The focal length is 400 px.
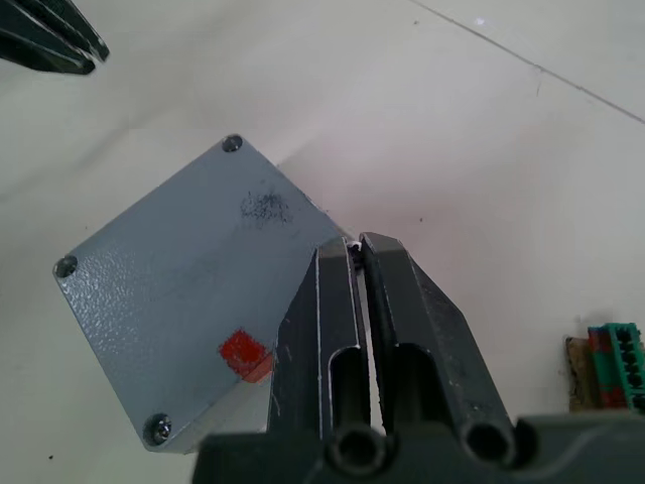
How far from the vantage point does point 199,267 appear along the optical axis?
0.359 feet

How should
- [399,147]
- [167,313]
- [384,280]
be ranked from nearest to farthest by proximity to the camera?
[384,280] → [167,313] → [399,147]

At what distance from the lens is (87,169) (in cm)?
21.2

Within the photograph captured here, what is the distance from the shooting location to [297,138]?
200mm

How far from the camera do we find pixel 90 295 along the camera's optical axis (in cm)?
11.1

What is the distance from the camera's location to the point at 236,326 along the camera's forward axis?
99mm

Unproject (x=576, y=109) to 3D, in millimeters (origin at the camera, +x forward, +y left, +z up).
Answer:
(188, -120, 62)

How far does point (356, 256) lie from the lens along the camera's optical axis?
0.106m

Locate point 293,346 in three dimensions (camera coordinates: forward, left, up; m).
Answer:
(0.068, 0.006, -0.018)

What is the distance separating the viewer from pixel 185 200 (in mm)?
122

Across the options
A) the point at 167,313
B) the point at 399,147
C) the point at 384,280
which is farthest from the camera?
the point at 399,147

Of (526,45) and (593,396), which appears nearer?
(593,396)

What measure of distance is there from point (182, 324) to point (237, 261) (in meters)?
0.021

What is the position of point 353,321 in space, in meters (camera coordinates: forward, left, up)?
(0.068, -0.005, -0.014)

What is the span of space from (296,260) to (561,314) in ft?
0.345

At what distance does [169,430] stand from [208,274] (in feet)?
0.127

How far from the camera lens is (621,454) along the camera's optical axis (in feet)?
0.144

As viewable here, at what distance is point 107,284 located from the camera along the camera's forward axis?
11.1 cm

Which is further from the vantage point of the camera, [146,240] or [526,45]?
[526,45]

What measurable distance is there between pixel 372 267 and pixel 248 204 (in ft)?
0.158

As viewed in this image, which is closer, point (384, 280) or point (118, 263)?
point (384, 280)

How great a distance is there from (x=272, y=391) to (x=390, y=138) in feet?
0.510
